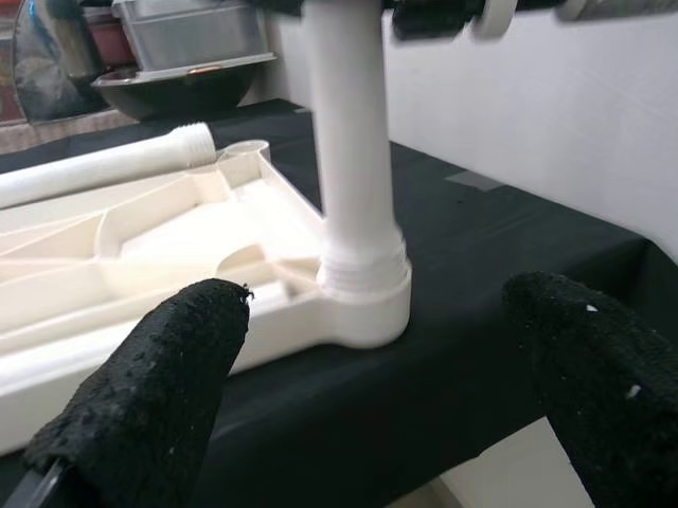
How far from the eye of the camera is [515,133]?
1.283 ft

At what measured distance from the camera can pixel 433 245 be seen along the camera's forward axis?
0.342m

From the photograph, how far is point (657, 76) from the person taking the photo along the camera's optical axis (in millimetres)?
274

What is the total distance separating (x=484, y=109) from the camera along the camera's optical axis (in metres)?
0.416

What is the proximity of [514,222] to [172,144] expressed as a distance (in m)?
0.370

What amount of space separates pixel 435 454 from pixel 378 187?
0.168 meters

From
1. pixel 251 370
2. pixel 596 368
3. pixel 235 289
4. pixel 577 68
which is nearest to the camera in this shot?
pixel 596 368

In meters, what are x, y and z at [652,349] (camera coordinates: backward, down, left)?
(-0.067, 0.015, -0.048)

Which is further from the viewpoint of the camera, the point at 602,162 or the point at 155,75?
the point at 155,75

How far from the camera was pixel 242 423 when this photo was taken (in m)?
0.219

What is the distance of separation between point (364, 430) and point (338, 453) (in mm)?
19

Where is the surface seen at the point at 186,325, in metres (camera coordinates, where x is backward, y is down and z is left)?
(-0.074, 0.012, 0.027)

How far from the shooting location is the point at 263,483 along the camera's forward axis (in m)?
0.225

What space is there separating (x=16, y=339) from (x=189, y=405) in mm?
232

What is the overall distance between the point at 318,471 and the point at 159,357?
7.92 inches

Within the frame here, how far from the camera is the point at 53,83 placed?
1.047 m

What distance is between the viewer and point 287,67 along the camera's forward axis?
83.6cm

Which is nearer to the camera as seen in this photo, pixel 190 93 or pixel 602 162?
pixel 602 162

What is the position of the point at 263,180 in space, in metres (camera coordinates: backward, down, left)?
(-0.506, -0.089, 0.094)

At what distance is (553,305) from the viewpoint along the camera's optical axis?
8.2 cm

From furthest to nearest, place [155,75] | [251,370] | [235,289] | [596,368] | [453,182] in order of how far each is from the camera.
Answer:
[155,75], [453,182], [251,370], [235,289], [596,368]

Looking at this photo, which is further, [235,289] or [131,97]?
[131,97]

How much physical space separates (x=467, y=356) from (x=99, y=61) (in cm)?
122.6
